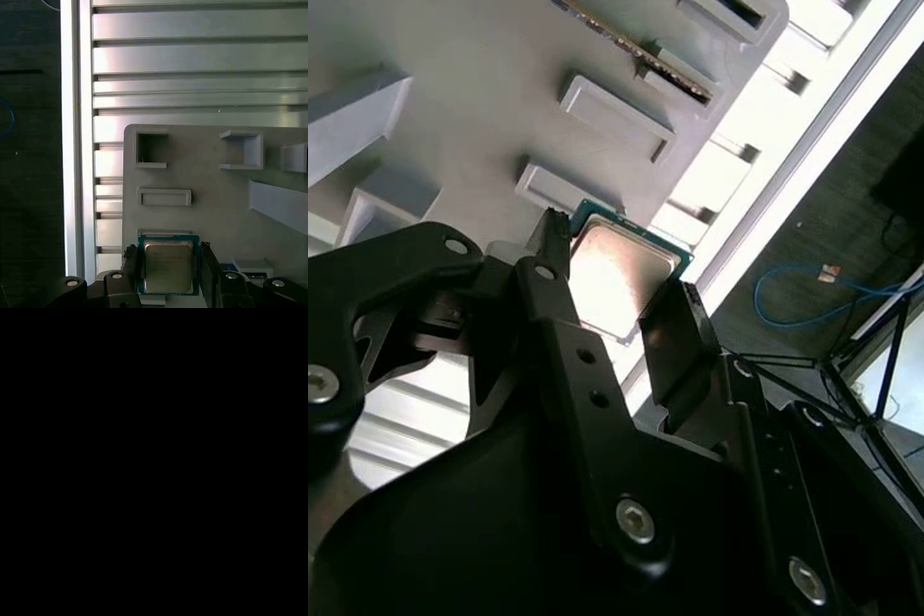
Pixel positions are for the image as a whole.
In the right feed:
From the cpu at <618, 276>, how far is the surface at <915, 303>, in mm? About 1268 millimetres.
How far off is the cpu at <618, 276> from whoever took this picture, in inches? 5.9 inches.
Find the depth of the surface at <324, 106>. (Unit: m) 0.166 metres or so.
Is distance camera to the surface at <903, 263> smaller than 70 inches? Yep
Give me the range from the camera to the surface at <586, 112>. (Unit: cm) The depth is 24.1 centimetres.
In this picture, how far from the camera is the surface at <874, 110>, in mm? Roughly 1108 millimetres from the viewpoint.
